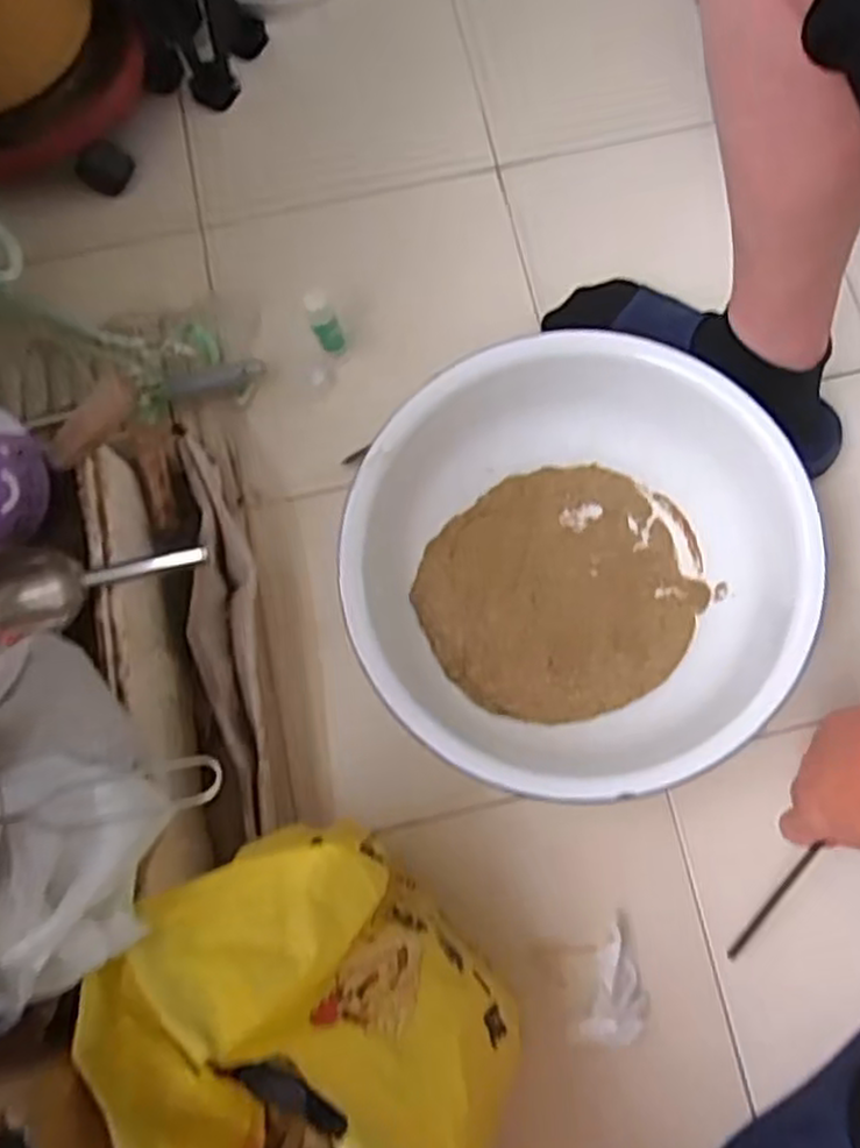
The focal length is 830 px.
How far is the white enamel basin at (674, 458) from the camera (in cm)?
66.3
